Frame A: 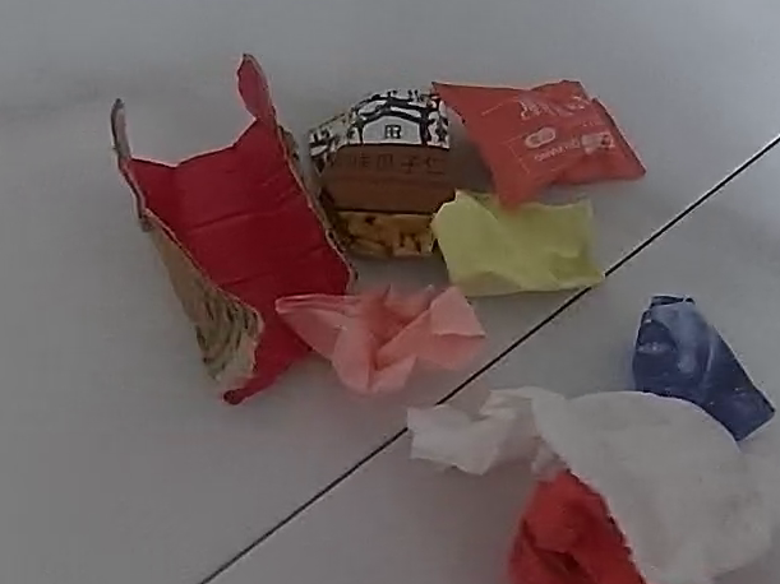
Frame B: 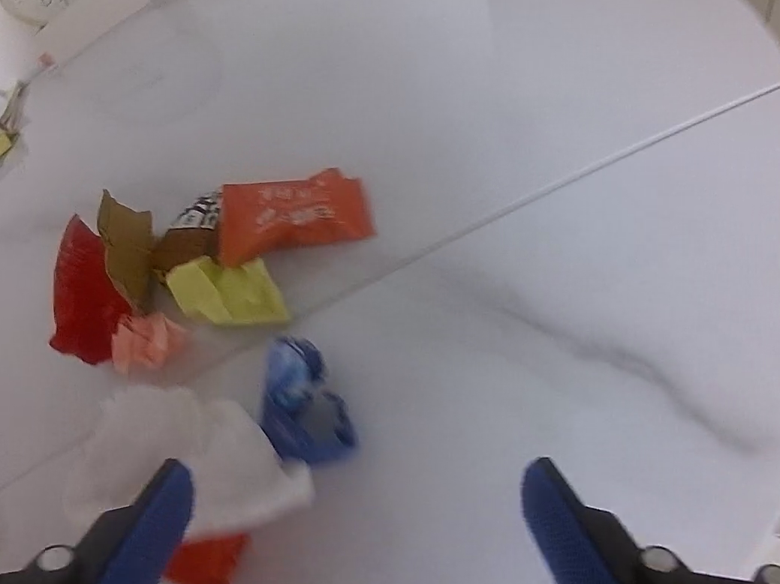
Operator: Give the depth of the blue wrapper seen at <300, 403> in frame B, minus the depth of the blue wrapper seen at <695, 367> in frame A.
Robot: -5.2 cm
